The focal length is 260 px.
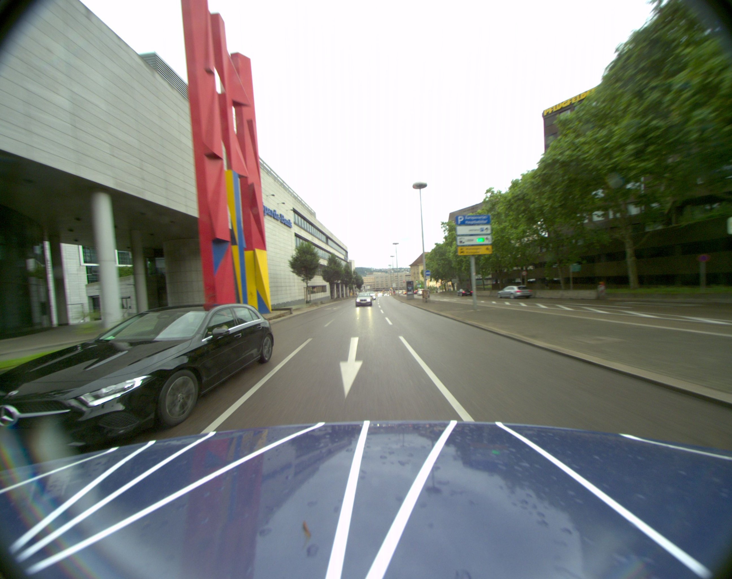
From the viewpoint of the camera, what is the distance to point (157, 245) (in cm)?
2702

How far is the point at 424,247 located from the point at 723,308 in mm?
18344

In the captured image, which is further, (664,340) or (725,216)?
(725,216)

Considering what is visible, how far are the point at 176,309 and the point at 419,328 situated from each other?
25.3 meters

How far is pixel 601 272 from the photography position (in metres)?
30.5

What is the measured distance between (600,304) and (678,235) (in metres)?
13.9

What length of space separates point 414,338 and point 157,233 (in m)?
24.1

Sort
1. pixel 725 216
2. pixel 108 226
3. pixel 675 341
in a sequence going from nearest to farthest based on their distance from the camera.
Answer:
pixel 675 341, pixel 108 226, pixel 725 216

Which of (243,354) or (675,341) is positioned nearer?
(243,354)

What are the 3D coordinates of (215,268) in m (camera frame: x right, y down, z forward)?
(-7.22, -1.15, 12.17)

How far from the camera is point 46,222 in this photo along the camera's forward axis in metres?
16.7

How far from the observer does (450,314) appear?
14.3 m

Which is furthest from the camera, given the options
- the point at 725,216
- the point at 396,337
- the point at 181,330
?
the point at 725,216

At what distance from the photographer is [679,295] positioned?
54.1ft

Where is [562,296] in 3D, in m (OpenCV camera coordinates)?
(18.87, 0.44, 24.82)

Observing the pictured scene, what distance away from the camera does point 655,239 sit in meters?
24.2

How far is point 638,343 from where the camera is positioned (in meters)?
5.77

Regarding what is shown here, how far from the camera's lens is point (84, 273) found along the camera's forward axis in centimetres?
6418

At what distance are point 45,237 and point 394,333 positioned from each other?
1038 inches

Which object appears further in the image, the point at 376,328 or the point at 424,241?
the point at 424,241

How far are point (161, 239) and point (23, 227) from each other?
302 inches

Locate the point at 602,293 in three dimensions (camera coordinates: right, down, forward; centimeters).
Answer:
(1915, 5, 2091)

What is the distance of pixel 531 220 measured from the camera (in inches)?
923
